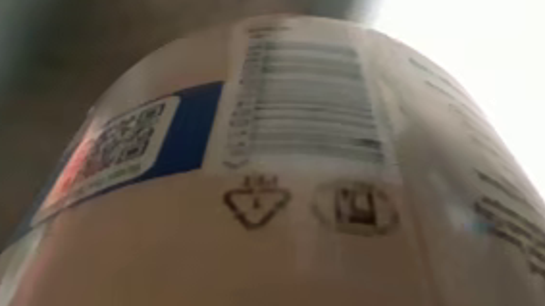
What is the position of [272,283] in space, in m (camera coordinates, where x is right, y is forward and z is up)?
(0.000, 0.049, -0.010)

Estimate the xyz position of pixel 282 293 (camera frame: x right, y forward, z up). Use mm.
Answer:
(1, 48, -10)

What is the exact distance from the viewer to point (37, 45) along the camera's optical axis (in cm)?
42.9

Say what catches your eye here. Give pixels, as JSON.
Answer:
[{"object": "white printed bottle", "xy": [299, 210]}]

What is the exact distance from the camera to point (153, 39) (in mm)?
405

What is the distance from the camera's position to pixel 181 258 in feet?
0.17

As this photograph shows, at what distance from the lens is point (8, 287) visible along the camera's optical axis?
0.06 metres

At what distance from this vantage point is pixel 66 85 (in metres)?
0.43

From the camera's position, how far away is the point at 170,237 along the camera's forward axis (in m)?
0.05

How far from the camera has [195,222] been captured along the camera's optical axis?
5.5cm

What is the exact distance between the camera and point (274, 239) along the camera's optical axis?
0.05 metres
